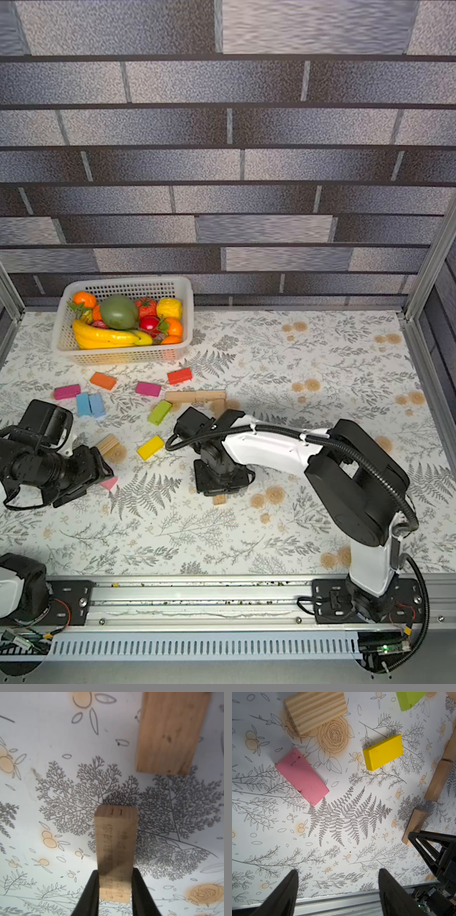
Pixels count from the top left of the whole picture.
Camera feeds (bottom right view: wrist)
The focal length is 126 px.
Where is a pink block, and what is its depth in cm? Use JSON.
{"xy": [302, 777], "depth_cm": 14.0}
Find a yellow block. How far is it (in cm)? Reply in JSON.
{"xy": [383, 752], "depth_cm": 17.4}
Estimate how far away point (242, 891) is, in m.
0.171
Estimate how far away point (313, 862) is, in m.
0.204
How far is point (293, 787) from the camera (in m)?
0.154
